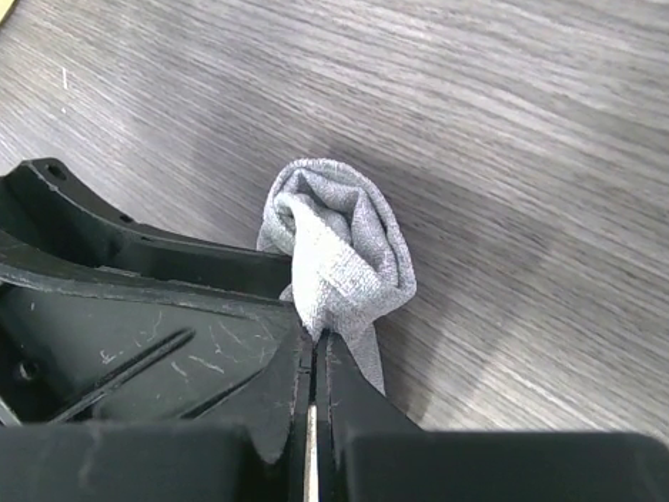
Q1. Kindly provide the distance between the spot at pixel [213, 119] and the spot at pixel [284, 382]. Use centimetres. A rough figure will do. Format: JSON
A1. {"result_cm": 16}

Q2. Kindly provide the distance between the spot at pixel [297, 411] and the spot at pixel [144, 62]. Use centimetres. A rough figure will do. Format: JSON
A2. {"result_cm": 22}

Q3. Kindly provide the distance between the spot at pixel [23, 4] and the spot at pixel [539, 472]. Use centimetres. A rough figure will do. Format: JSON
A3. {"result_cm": 38}

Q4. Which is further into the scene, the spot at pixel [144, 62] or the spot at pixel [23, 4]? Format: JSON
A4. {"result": "spot at pixel [23, 4]"}

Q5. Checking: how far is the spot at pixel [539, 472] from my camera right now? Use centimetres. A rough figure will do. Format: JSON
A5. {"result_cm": 3}

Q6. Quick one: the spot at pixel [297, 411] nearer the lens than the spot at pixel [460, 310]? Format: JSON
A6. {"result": true}

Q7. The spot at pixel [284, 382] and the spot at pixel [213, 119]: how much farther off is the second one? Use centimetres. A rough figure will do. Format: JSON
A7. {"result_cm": 13}

